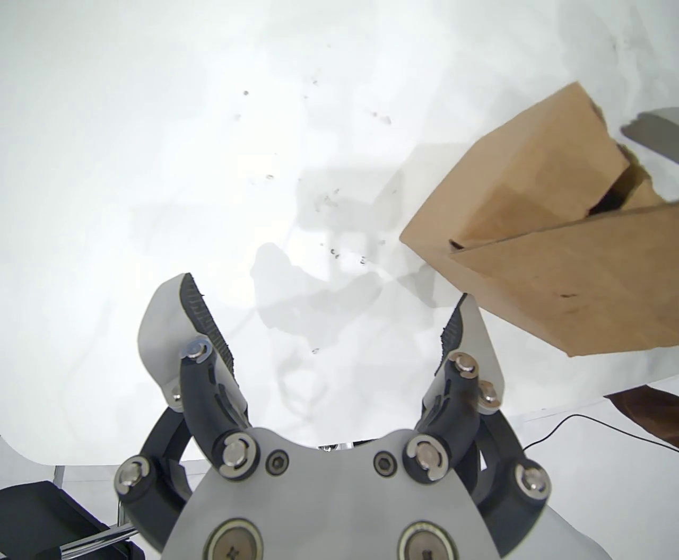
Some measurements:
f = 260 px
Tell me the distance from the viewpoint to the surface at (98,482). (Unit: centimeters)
105.8 cm
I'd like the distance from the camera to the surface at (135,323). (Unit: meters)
0.188 m
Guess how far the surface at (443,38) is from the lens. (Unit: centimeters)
15.0 cm
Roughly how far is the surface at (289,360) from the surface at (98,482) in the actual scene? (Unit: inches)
62.8 in
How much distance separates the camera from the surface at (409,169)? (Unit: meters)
0.167 m
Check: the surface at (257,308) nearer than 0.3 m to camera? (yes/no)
yes
